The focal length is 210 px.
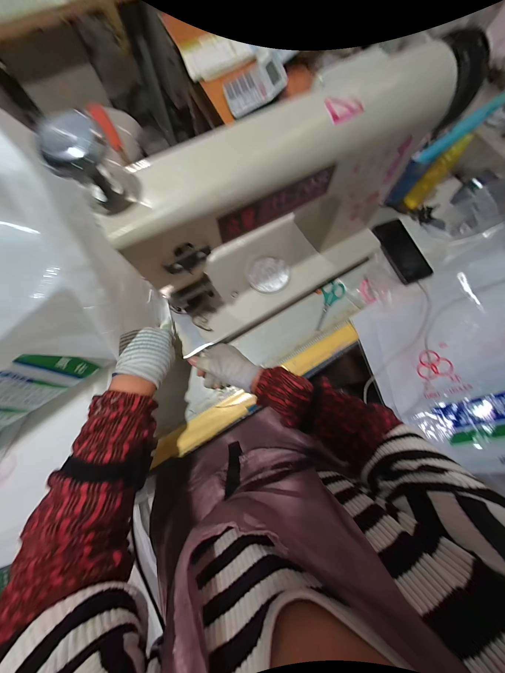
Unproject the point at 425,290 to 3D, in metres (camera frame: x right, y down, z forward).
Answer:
(0.408, -0.107, 0.500)

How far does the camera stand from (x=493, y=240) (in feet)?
1.523

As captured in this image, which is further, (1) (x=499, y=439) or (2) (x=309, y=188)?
(1) (x=499, y=439)

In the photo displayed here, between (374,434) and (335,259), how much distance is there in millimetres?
348

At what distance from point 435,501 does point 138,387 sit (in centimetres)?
35.4

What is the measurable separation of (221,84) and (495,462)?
1.193 meters

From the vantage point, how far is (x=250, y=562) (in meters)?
0.208

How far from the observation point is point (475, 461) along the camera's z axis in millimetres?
464

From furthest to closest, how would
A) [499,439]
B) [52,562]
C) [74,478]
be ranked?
[499,439], [74,478], [52,562]

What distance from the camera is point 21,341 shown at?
0.282 metres

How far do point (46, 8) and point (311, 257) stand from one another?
5.211 ft

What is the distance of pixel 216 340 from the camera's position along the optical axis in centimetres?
42.0

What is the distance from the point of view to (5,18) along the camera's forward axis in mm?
854

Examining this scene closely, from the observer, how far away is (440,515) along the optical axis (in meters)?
0.189

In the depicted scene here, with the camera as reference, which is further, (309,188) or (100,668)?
(309,188)

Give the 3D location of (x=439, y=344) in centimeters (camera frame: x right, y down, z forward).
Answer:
(44.5, 2.0, 50.7)

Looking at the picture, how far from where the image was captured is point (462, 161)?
56.5cm

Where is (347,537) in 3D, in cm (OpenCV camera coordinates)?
(8.8, 18.6, 19.7)

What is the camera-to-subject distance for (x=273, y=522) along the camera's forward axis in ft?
0.785

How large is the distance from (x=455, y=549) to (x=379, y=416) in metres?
0.156

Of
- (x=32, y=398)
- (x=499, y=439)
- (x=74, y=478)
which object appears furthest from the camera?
(x=499, y=439)

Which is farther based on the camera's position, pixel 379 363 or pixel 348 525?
pixel 379 363

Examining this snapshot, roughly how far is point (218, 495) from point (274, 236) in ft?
1.790
